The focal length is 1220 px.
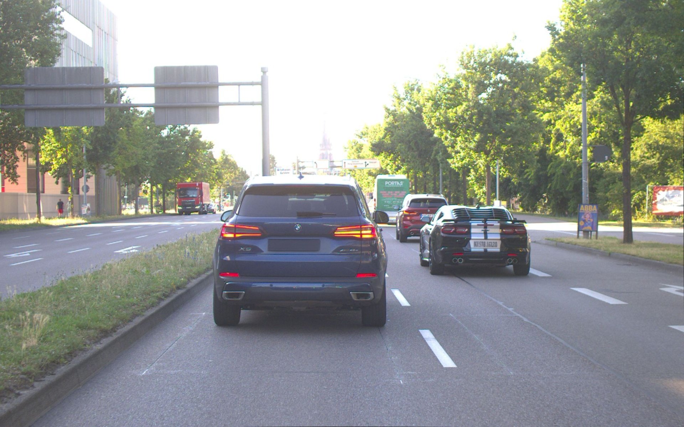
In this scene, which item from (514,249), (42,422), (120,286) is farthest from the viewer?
(514,249)

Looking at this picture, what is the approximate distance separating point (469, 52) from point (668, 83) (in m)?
31.9

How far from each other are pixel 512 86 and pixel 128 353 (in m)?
53.5

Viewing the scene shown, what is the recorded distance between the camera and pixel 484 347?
1243 centimetres

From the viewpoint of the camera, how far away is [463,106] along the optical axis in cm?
6339

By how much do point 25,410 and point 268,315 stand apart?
19.1ft

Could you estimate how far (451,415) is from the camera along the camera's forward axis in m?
8.63

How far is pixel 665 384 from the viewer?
1004 centimetres

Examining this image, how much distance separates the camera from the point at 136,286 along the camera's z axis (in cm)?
1667

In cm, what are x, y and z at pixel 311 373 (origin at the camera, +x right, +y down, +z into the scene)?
(-24, 141, 1051)

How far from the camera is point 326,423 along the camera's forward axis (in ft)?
27.0

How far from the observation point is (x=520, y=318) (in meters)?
15.3

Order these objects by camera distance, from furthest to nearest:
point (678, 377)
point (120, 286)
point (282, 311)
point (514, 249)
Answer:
1. point (514, 249)
2. point (120, 286)
3. point (282, 311)
4. point (678, 377)

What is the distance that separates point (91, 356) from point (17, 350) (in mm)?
708

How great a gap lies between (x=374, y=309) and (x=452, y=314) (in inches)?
128

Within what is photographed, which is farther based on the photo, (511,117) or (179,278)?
(511,117)

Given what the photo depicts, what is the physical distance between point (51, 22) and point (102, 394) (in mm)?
56644

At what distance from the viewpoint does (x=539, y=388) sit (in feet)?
32.1

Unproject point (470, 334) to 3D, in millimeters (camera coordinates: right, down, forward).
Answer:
(1466, 1396, 13655)

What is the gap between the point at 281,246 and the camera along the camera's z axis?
12.6 meters

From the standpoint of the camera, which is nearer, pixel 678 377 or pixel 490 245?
pixel 678 377

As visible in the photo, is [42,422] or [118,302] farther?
[118,302]

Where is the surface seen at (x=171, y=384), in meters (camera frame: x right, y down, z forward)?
(-1.37, 1.41, 9.90)
